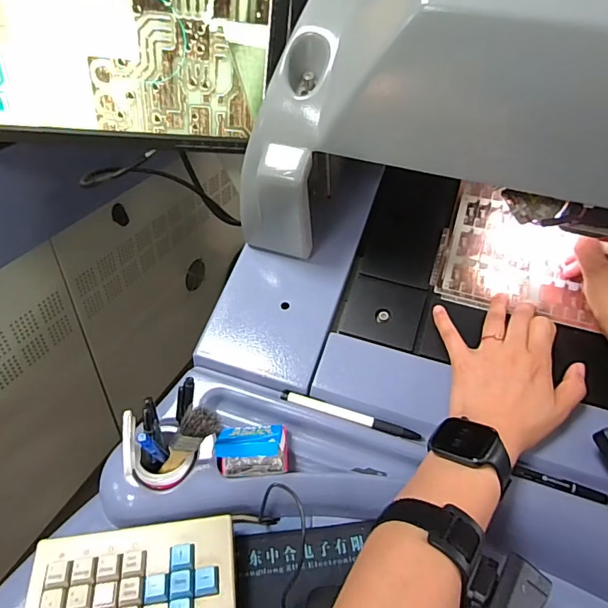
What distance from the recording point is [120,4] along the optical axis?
456mm

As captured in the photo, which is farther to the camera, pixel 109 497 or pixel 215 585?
pixel 109 497

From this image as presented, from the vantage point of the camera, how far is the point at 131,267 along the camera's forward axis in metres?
1.023

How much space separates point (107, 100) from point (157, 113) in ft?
0.179

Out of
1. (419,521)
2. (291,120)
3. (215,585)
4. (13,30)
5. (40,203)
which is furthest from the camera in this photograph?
(40,203)

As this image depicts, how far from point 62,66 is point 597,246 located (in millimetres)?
570

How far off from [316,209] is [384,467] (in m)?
0.291

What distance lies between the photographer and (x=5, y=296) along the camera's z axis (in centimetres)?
73.4

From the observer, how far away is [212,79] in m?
0.518

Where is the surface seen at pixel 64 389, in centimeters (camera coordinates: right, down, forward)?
(-50.0, 17.8, 94.0)

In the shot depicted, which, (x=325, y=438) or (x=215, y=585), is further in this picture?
(x=325, y=438)

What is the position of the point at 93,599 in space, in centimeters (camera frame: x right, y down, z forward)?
(-15.9, 22.3, 33.9)

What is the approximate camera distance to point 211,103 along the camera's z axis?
53.6 centimetres

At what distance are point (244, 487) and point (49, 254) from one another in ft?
1.963

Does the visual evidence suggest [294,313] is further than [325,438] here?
Yes

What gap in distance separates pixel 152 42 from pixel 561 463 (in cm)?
57.4

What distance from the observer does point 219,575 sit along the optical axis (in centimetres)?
35.6

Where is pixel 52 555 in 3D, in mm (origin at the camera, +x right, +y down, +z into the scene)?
(-203, 203, 362)

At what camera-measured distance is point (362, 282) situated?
1.653 feet

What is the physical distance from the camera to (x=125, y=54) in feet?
1.596

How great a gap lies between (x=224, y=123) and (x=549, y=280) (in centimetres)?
41.0

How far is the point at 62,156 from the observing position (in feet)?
2.359

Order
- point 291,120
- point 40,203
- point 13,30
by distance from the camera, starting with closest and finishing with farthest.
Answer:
1. point 291,120
2. point 13,30
3. point 40,203
